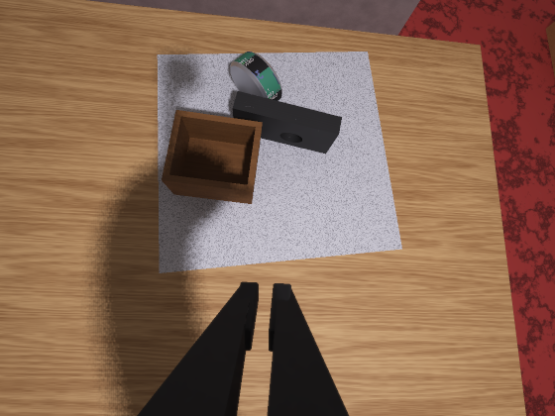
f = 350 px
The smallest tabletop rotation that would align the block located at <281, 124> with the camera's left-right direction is 12 deg.
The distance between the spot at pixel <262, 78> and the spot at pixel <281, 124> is 7.0 cm.
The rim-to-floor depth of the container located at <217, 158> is 7.5 cm.
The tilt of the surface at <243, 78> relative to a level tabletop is 90 deg.
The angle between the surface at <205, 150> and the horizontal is 0 deg.
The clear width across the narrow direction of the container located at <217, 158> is 8.0 cm.
